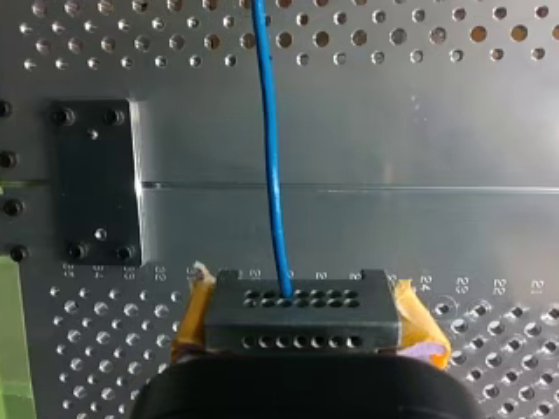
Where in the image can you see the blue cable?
[269, 157]

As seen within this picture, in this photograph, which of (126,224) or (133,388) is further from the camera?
(133,388)

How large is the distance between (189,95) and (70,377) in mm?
203

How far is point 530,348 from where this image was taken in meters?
0.297

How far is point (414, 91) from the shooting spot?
0.280 meters

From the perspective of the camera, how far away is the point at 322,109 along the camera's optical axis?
29.0 cm

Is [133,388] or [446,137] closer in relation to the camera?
[446,137]

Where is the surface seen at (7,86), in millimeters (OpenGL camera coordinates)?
(-160, 72, -317)

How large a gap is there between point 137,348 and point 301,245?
5.04 inches

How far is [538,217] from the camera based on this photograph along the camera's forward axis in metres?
0.282

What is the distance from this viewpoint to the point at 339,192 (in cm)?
29.7

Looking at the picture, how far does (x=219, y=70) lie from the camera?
295mm

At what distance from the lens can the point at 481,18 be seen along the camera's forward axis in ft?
0.880

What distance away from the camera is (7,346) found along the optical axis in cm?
35.3

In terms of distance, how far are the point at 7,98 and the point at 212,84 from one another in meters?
0.125

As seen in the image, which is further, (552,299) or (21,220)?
(21,220)

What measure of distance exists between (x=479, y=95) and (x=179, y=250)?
191 mm

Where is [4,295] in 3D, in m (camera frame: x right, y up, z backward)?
(-0.178, -0.056, -0.346)
